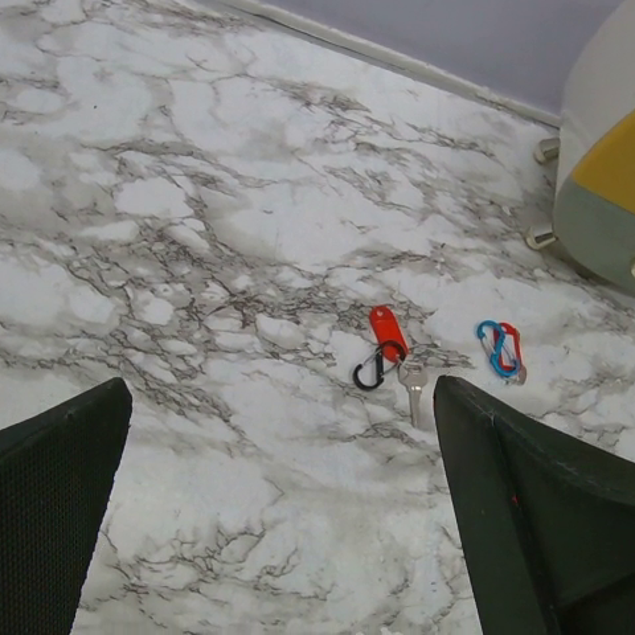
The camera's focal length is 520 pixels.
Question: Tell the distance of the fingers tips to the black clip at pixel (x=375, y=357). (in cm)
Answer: 26.3 centimetres.

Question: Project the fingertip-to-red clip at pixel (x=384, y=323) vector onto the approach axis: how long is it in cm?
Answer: Something like 18.8 centimetres.

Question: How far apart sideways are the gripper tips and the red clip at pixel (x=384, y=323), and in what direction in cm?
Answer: That's 7.1 centimetres right.

